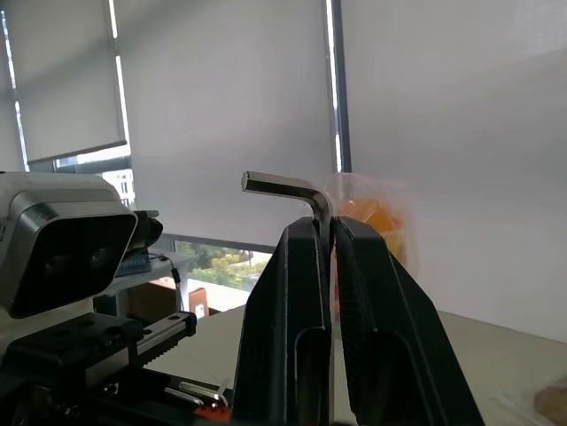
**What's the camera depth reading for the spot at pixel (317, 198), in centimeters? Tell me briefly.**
9.6 cm or so.

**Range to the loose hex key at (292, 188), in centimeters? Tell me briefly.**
Maybe 9.5 cm.

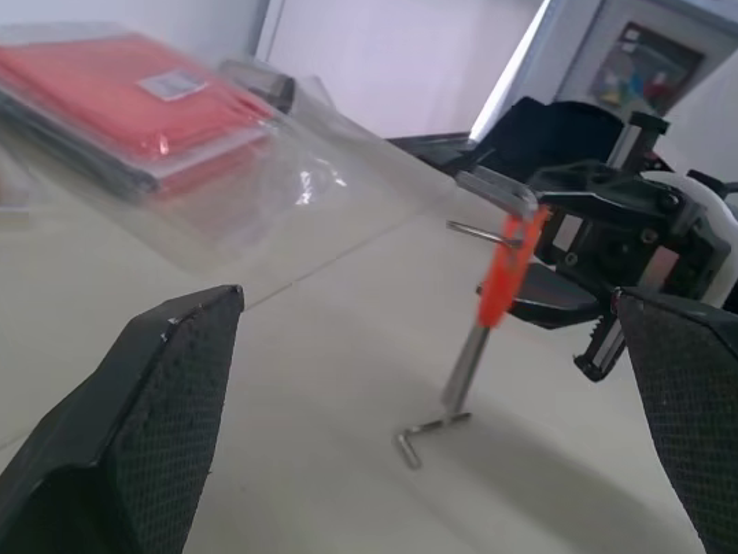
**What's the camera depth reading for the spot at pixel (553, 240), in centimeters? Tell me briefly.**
22.2 cm or so.

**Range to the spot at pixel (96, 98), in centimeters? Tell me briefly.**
Maybe 43.6 cm.

